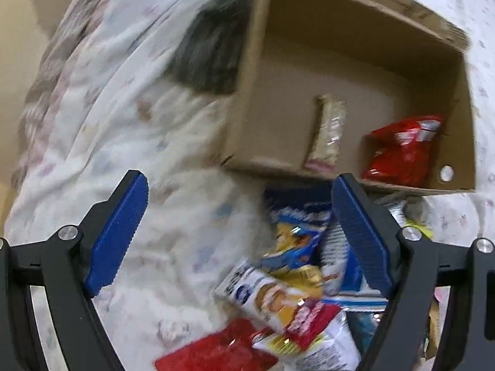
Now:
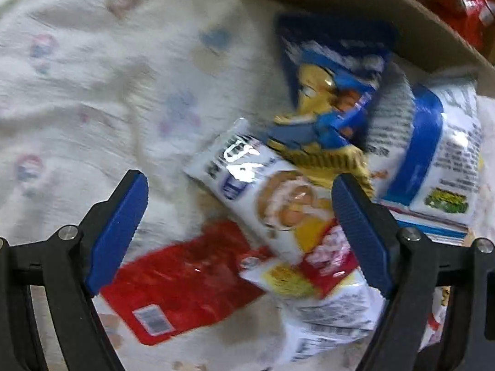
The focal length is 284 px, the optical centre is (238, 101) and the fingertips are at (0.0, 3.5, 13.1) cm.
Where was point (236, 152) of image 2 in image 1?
[242, 275]
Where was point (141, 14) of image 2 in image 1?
[174, 200]
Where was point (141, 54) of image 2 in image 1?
[176, 224]
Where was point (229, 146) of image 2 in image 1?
[237, 273]
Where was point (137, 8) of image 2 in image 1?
[171, 196]
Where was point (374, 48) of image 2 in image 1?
[324, 205]
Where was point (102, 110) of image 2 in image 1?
[154, 257]
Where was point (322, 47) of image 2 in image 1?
[292, 209]
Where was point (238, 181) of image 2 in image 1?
[244, 291]
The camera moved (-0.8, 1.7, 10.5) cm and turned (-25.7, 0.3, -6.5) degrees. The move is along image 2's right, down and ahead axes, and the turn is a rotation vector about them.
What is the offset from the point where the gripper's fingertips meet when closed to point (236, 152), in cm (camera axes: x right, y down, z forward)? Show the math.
Match in image 1: (242, 275)
Lens distortion: too large to triangulate
Depth ≈ 13.8 cm
Right of the camera = (x - centre x) × depth / focal length = (236 - 238) × 13.8 / 284 = -0.1 cm
Down from the camera = (y - centre y) × depth / focal length = (152 - 101) × 13.8 / 284 = 2.5 cm
Offset = (right, down, depth) - fingertips = (-0.1, 2.5, 13.8) - (0.0, 3.5, 13.1) = (-0.1, -1.0, 0.7) cm
Is that point where the fingertips would close? maybe
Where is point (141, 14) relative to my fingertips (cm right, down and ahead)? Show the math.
Match in image 1: (174, 200)
Lens distortion: too large to triangulate
Depth ≈ 15.0 cm
Right of the camera ≈ -5.6 cm
Down from the camera ≈ -4.9 cm
Offset = (right, down, depth) - fingertips = (-5.6, -4.9, 15.0) - (0.0, 3.5, 13.1) = (-5.6, -8.4, 1.9) cm
Is that point where the fingertips would close? no
